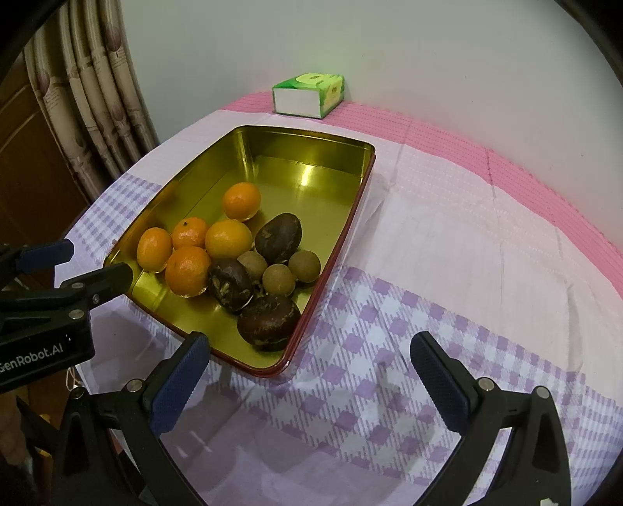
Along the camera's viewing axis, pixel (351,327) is 16.8 centimeters out.
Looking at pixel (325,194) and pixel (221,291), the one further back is pixel (325,194).
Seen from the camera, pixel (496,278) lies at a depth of 18.6 centimeters.
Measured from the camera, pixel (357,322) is 17.1 centimeters away.
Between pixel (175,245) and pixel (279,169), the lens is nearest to pixel (175,245).
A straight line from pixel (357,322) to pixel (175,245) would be 16.4 centimeters long.
